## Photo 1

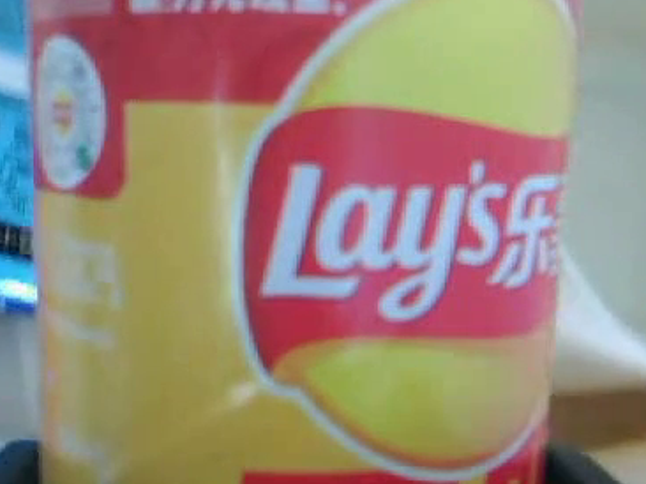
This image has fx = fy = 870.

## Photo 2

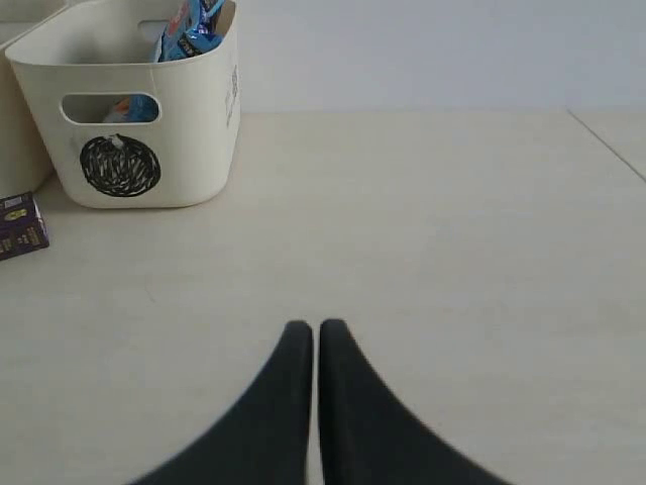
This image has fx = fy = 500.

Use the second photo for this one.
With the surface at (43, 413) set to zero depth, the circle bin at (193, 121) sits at 126mm.
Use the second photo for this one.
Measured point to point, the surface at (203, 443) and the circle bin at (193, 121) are 386mm apart.
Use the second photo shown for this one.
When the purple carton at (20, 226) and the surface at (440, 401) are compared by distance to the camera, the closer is the surface at (440, 401).
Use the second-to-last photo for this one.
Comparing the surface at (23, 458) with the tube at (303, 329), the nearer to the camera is the tube at (303, 329).
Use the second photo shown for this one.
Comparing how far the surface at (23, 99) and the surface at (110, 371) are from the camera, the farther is the surface at (23, 99).
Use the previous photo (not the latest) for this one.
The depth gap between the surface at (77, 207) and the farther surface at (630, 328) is 330mm.
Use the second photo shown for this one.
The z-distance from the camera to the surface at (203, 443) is 68mm.
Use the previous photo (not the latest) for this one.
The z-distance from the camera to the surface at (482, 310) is 83mm.
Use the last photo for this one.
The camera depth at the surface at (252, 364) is 328mm.
